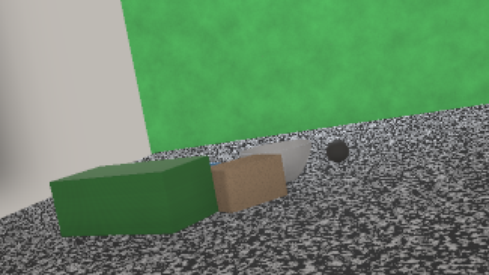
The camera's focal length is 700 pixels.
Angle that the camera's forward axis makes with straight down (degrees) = 84
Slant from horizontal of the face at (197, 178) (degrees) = 90
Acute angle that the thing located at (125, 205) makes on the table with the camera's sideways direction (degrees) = 31
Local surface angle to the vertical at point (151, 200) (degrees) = 0
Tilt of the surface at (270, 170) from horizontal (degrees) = 90
